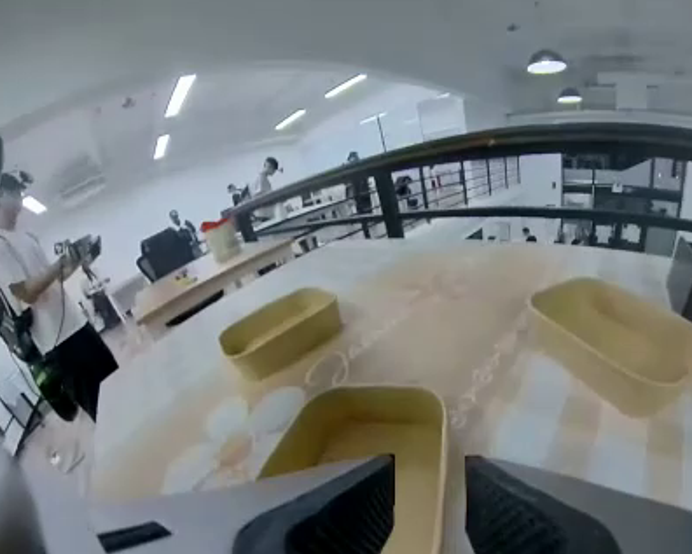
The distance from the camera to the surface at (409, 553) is 100 millimeters.
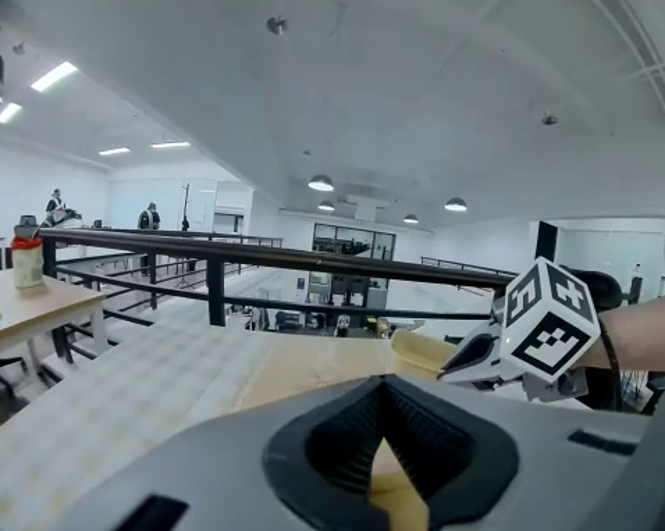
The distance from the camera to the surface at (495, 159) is 3271 millimeters.
